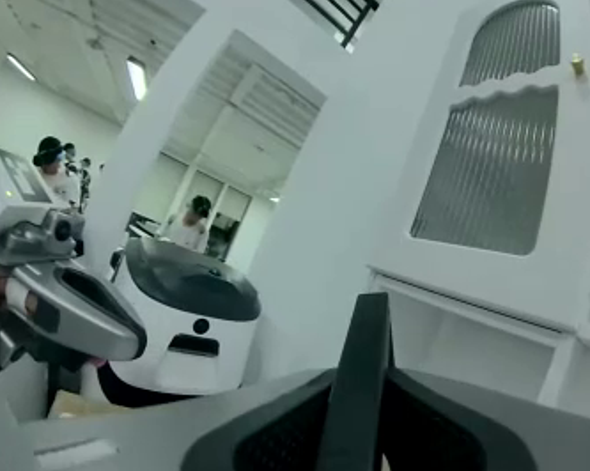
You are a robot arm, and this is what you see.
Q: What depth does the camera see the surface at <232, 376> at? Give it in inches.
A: 38.3 in.
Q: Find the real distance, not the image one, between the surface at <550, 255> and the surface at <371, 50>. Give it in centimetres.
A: 196.8 cm.
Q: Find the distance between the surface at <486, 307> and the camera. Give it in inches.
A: 9.3 in.
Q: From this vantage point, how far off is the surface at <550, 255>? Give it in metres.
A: 0.184 m.
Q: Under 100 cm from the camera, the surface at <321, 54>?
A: Nope.
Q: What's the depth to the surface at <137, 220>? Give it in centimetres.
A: 562.3 cm.
